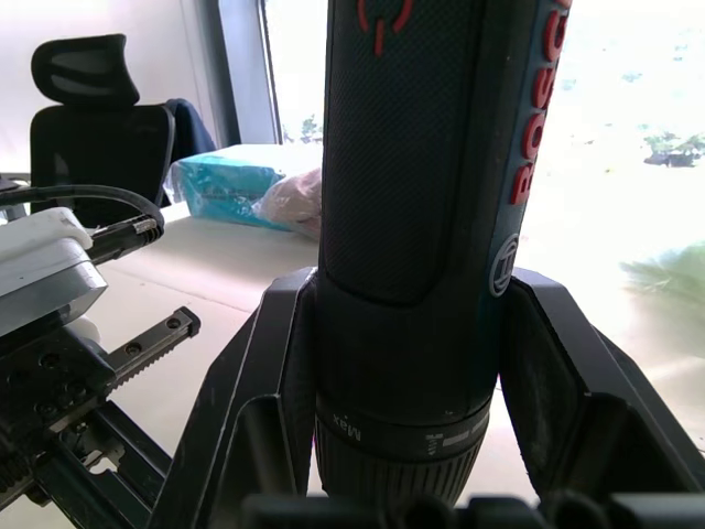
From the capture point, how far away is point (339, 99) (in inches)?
2.55

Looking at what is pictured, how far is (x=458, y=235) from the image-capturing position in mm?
64

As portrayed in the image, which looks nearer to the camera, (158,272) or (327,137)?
(327,137)

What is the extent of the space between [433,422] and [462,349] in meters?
0.02

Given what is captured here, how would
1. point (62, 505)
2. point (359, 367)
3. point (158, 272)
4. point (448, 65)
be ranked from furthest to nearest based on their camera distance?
point (158, 272) > point (62, 505) > point (359, 367) > point (448, 65)

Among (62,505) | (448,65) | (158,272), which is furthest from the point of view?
(158,272)

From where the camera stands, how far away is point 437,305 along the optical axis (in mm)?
68

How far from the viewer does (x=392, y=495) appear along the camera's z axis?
0.09 metres

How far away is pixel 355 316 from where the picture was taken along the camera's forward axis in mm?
73

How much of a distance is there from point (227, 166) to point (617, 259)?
0.49 meters

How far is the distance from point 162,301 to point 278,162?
0.789ft

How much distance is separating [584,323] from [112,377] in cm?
14.1

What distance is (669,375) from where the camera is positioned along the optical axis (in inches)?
10.94

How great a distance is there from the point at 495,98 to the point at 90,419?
0.15 m

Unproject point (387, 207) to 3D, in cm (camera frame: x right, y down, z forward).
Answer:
(0.5, -0.8, 6.4)

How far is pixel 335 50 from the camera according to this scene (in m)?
0.07

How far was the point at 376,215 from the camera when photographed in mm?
66

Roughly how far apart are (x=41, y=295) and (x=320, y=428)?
0.281 ft

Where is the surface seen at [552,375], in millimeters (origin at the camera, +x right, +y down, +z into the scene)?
(30, 17, 64)

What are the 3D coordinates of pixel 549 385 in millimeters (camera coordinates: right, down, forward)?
(30, 18, 65)

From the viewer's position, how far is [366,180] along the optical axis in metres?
0.07

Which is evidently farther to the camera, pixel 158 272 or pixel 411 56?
pixel 158 272

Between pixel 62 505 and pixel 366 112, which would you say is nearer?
pixel 366 112
